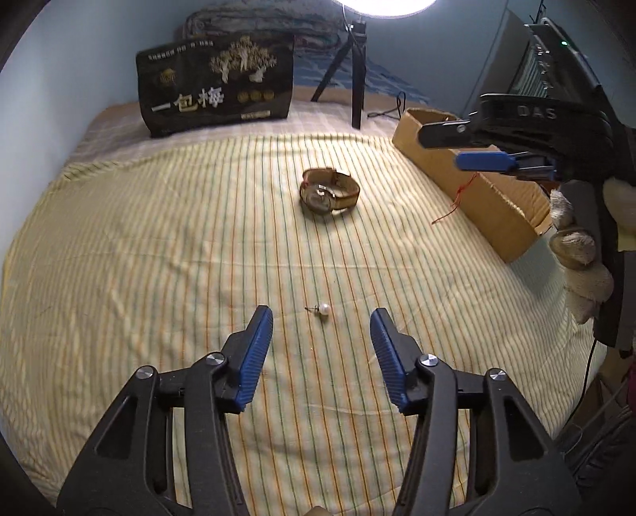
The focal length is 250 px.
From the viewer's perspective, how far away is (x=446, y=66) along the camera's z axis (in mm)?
1353

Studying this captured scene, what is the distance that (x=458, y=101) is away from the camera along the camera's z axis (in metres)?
1.63

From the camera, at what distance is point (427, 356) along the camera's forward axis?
0.07 meters

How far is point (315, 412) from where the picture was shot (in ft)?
0.45

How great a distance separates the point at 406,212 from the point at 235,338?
22.9cm

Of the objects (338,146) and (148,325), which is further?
(338,146)

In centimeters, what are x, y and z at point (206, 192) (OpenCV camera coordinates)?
(-11.6, -6.0, 23.2)

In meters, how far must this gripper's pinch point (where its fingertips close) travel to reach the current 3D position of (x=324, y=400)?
0.07

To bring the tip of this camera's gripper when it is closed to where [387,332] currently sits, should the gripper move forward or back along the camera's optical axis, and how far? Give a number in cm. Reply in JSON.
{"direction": "back", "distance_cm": 4.0}

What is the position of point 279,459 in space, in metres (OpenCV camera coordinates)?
(-0.025, 0.135, 0.114)

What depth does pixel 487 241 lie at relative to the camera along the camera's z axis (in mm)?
260

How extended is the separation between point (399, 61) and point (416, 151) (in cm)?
168.4

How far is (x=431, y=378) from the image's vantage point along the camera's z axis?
6.4 centimetres

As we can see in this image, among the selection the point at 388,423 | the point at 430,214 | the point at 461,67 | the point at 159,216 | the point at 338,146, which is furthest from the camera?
the point at 461,67

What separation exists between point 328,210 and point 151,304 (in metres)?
0.18

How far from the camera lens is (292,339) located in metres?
0.17

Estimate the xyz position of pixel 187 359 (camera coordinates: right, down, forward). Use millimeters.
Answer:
(-91, 75, 140)

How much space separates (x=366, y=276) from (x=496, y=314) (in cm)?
15.2

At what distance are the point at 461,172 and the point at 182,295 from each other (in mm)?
324

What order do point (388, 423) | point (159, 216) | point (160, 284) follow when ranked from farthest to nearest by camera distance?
point (159, 216) > point (160, 284) > point (388, 423)

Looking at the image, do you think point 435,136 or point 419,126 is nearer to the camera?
point 435,136

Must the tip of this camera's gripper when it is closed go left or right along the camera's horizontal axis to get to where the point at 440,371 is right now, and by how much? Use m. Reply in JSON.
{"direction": "right", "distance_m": 0.040}

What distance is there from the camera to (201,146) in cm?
27.6

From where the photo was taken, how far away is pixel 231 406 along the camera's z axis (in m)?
0.06

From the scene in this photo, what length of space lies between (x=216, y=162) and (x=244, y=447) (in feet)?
0.93

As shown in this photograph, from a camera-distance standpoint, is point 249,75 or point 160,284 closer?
point 160,284

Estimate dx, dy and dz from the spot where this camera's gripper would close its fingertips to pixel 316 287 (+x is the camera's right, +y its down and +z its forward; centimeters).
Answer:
(-0.1, -0.6, 6.1)
